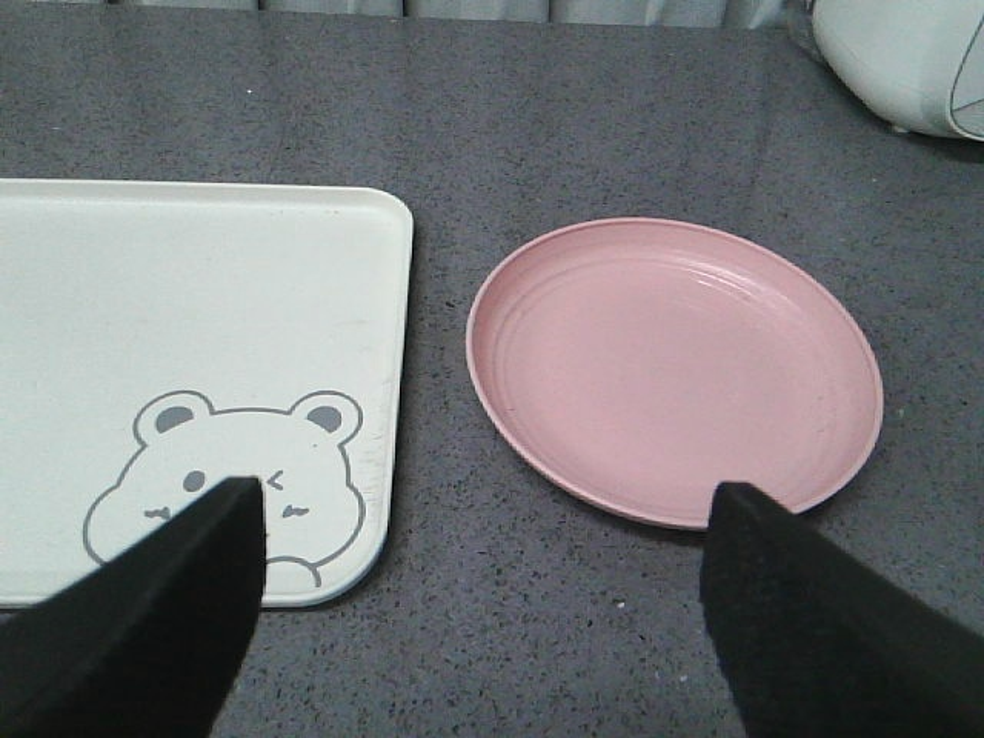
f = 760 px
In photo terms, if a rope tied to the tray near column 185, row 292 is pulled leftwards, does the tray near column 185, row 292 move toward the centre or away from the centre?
Away from the centre.
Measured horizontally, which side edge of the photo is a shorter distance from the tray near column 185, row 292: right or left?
Left.
